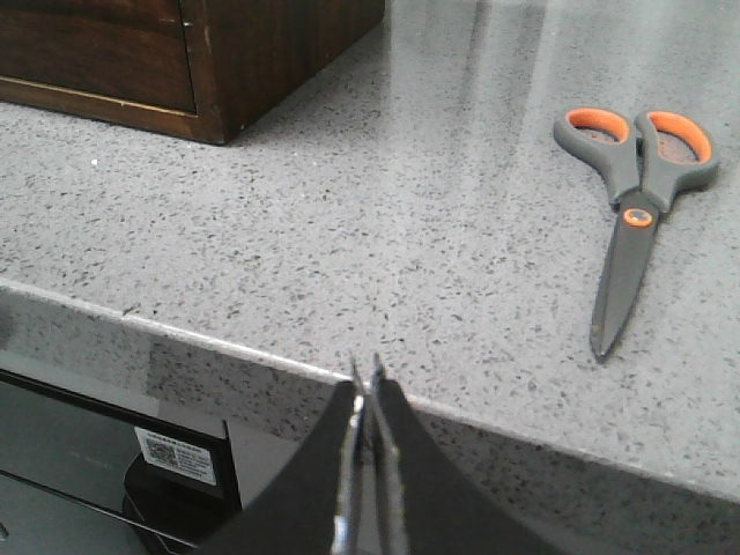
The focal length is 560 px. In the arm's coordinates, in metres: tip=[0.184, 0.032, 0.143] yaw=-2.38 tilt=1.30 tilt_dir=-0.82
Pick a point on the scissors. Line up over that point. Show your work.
Scissors: pixel (635, 197)
Where the gripper would land: (373, 529)
Error right in the image ≈ 0.118 m
Error up in the image ≈ 0.142 m
Image right, in the arm's axes = (cos(yaw), sin(yaw)) = (cos(-2.38), sin(-2.38)) = (-0.724, -0.690)
Image up, in the arm's axes = (-sin(yaw), cos(yaw)) = (0.690, -0.724)
Move = error right × image right + error up × image up = 0.118 × (-0.724, -0.690) + 0.142 × (0.690, -0.724) = (0.013, -0.184) m
New position = tip + move = (0.184, 0.032) + (0.013, -0.184) = (0.197, -0.152) m
Distance to move = √(0.013² + (-0.184)²) = 0.184 m
Lined up before the move (within 0.02 m)? 0.184 ≥ 0.02, so no
